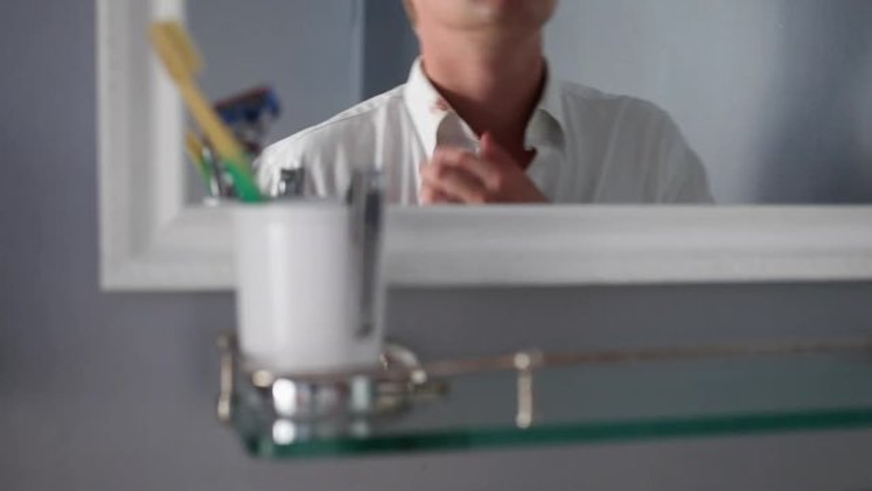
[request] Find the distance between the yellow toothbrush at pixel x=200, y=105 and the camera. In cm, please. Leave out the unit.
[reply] 101.0
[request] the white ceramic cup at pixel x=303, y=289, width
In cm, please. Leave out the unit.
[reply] 8.2
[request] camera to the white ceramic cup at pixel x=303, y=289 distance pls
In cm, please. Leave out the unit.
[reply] 97.6
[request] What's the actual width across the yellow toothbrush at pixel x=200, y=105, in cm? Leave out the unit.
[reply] 1.2
